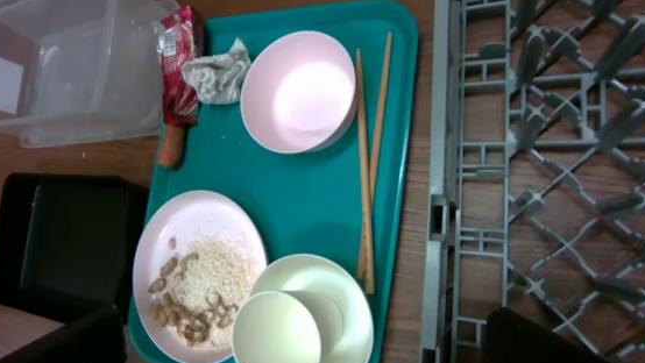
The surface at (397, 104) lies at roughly 36.5 cm from the camera.
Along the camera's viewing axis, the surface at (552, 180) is 30.2 cm out.
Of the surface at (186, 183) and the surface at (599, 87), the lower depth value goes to the surface at (599, 87).
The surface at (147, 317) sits 42.6 cm from the camera.
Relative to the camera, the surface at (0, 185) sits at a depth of 60.7 cm.
